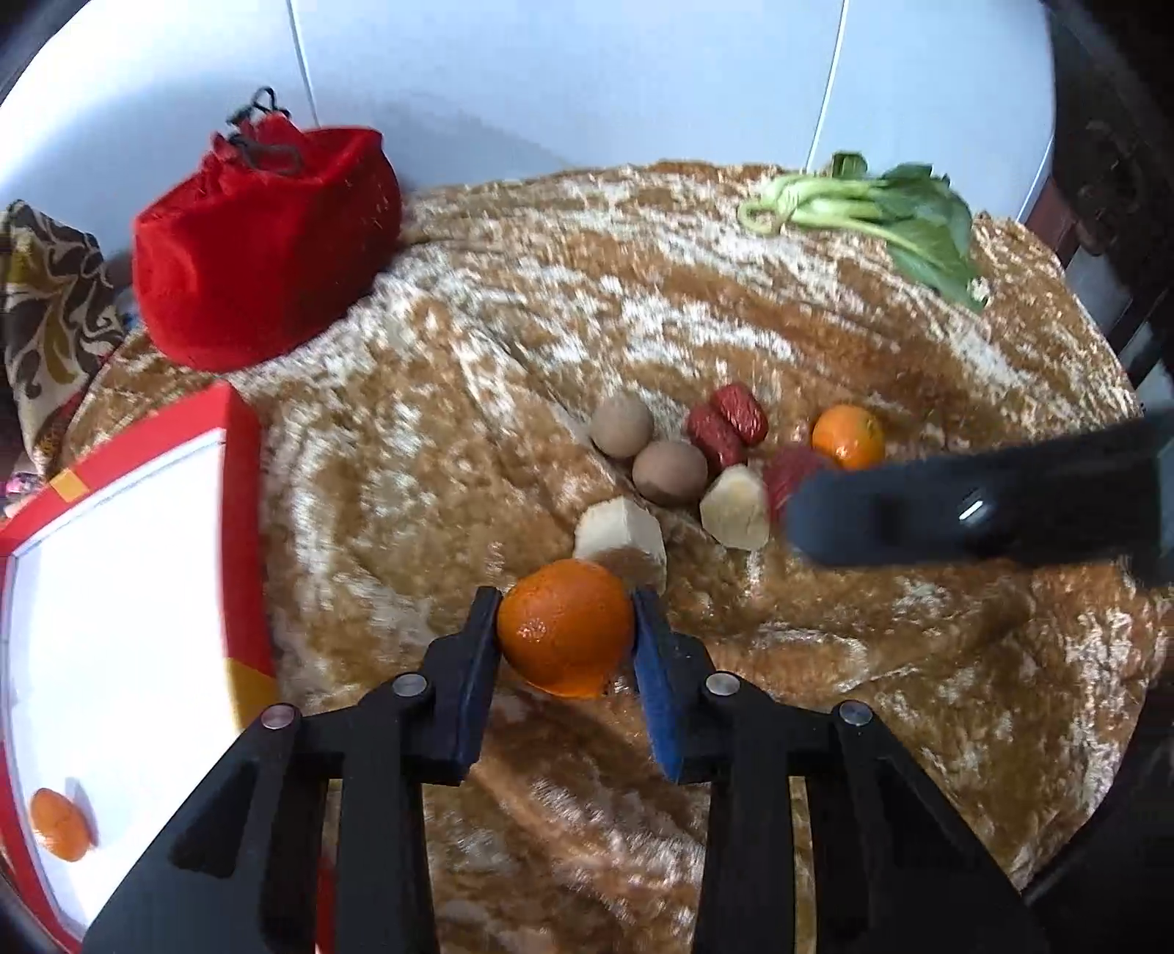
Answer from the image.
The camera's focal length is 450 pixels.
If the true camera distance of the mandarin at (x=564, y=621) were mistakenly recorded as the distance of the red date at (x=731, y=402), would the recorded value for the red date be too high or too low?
too low
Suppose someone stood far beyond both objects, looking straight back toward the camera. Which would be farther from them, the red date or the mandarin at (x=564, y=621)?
the mandarin
